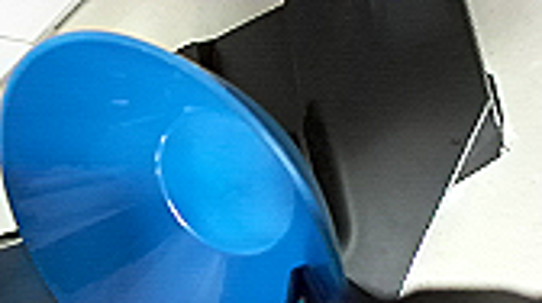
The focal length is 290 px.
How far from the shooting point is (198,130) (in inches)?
6.94

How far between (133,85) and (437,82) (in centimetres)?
35.9

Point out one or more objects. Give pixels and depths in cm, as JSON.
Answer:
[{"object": "bright blue bowl", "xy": [162, 178], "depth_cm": 19.2}]

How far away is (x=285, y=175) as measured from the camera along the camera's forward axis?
0.157 m

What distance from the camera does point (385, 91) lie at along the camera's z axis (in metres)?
0.394

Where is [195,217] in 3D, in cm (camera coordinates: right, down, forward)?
(-5.0, 4.4, 19.4)

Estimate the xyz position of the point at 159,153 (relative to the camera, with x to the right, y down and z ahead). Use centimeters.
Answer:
(-7.1, 0.1, 18.8)

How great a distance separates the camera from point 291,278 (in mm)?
112

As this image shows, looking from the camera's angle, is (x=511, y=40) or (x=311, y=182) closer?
(x=311, y=182)

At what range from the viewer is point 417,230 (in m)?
0.373

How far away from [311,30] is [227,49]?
210 millimetres

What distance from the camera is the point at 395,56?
1.280ft

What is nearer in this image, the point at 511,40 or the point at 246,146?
the point at 246,146

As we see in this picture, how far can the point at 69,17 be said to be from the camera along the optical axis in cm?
119.0

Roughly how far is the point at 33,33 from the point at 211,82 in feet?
4.753

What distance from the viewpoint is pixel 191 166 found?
18.4 cm

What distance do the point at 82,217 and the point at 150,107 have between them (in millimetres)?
83

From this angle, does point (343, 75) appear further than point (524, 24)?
No
